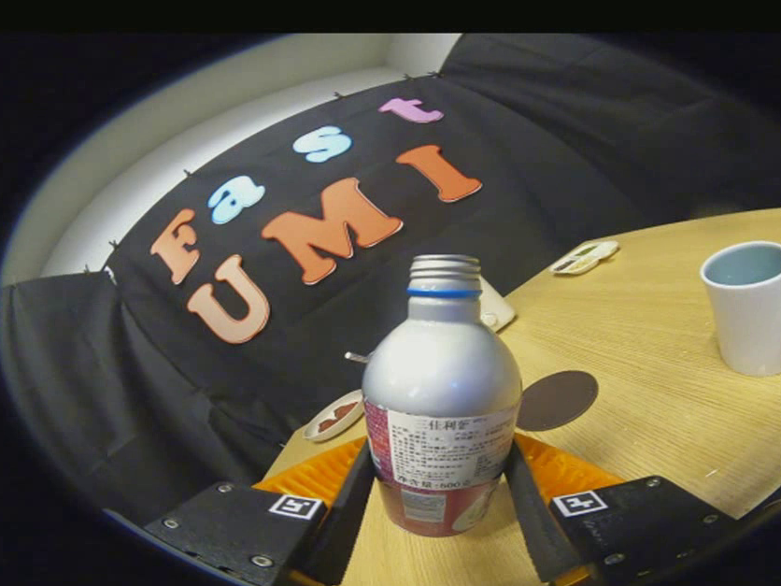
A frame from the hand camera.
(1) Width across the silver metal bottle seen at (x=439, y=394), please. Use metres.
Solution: roughly 0.058m
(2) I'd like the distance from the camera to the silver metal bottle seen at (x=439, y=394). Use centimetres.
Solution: roughly 9.7cm
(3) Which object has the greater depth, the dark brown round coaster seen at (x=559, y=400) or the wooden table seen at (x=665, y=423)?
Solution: the dark brown round coaster
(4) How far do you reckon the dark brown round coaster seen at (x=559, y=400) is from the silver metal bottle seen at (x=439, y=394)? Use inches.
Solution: roughly 8.5in
